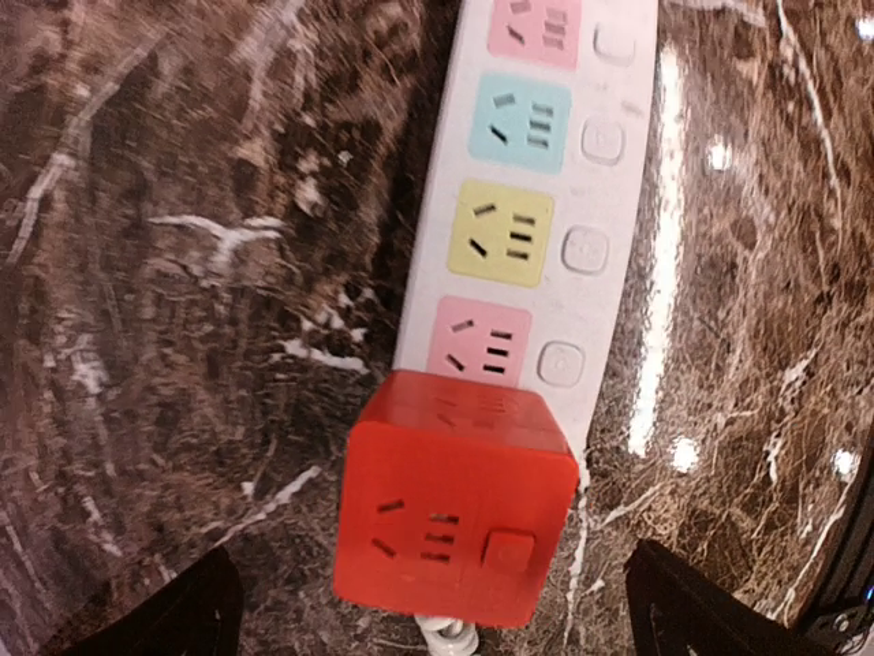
Question: How far must you still advance to be level with the white oblong power strip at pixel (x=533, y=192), in centimeters? Digits only.
Answer: 10.2

Question: gripper has to go right for the white oblong power strip?
Answer: Yes

